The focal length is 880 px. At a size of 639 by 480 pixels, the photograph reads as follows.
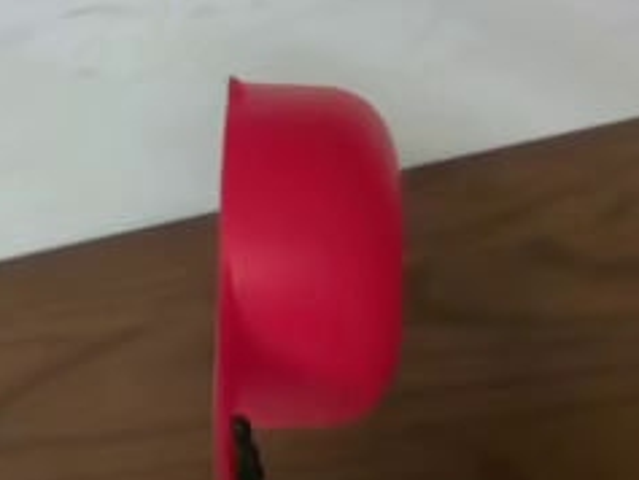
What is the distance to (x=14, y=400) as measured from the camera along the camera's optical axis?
0.420 meters

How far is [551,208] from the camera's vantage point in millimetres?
472

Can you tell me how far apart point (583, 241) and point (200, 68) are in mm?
209

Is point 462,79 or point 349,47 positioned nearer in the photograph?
point 349,47

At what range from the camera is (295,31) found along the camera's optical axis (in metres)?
0.409

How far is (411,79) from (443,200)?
0.071 metres

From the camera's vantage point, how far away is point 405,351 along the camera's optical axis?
0.423 m

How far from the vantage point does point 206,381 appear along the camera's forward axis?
0.420 meters

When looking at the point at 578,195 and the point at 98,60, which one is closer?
the point at 98,60

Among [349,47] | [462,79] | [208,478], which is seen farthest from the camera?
[462,79]

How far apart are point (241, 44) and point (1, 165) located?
0.441 feet

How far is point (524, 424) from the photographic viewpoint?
39.6 centimetres

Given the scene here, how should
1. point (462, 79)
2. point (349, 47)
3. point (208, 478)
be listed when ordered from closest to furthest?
point (208, 478) < point (349, 47) < point (462, 79)

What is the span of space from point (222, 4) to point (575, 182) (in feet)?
0.699

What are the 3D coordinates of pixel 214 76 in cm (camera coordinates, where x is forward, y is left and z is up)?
(41.8, 5.1, 7.7)

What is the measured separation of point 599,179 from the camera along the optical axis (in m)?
0.482

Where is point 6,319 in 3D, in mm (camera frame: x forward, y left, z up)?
(451, 168, -42)

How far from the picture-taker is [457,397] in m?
0.407

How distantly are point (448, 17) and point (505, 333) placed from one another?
0.150 m

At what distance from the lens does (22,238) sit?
46.7 cm

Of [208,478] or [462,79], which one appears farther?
[462,79]

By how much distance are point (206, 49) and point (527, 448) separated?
22.9cm

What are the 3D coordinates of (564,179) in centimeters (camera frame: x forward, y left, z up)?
(48.4, -12.8, 3.1)
